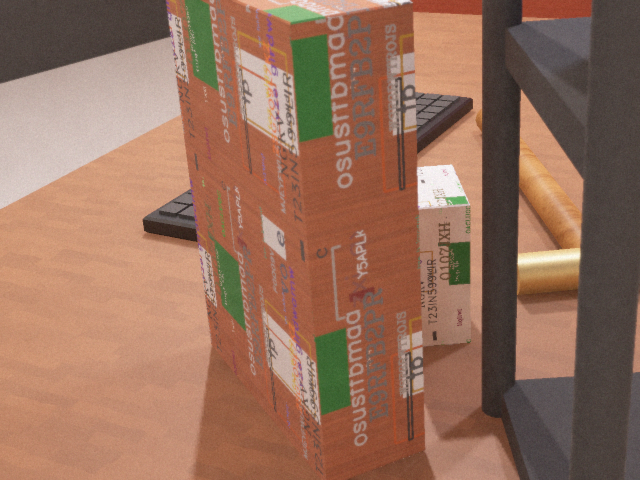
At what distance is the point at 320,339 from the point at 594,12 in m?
0.226

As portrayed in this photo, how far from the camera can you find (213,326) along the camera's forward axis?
0.598 metres

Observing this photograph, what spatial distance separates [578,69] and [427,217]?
19.7cm

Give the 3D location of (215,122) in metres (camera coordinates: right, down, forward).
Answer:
(-0.052, -0.059, 0.500)

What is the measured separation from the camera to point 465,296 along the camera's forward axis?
1.909 ft

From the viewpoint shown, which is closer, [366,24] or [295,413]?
[366,24]

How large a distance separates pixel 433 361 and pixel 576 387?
270 mm

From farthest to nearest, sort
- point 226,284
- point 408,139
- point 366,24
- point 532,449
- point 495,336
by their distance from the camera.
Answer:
point 226,284 → point 495,336 → point 532,449 → point 408,139 → point 366,24

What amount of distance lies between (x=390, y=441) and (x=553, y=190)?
0.307 metres

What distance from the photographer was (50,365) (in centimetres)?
60.5

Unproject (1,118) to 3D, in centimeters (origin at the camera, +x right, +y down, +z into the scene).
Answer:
(-102.1, -38.9, 320.6)

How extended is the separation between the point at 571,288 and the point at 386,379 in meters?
0.211

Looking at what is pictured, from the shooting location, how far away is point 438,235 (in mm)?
565

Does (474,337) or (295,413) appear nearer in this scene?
(295,413)

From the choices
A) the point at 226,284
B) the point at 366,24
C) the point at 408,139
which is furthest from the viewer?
the point at 226,284

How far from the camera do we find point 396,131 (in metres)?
0.428

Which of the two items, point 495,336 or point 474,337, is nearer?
point 495,336

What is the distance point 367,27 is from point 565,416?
0.723 feet

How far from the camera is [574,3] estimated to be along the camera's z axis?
1.296 metres

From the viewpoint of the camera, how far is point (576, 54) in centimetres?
39.2

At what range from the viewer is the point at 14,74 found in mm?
3623

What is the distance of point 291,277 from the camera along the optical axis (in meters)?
0.456

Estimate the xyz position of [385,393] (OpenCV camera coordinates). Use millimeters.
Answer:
(31, 73, 479)
